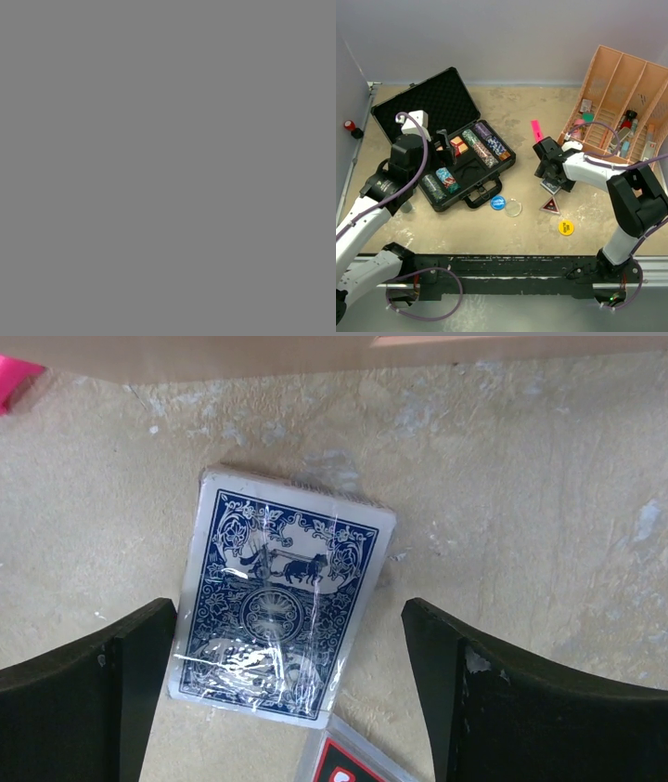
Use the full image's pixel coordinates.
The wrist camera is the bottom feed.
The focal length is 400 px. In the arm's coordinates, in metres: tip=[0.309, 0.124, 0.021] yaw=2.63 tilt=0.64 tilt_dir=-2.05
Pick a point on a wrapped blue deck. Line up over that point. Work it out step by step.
Wrapped blue deck: pixel (282, 606)
Where the gripper would land: (288, 606)
Gap right in the image ≈ -0.002 m
Gap up in the image ≈ 0.002 m
Image right, in the arm's axes = (cos(yaw), sin(yaw)) = (cos(2.63), sin(2.63)) = (-0.872, 0.490)
Image up, in the arm's axes = (-sin(yaw), cos(yaw)) = (-0.490, -0.872)
Move = gap right × image right + gap up × image up = -0.002 × (-0.872, 0.490) + 0.002 × (-0.490, -0.872) = (0.001, -0.003) m
Goal = tip + move = (0.309, 0.124) + (0.001, -0.003) = (0.310, 0.121) m
Length of the move = √(0.001² + (-0.003)²) = 0.003 m
Lined up already (within 0.02 m)? 0.003 < 0.02, so yes
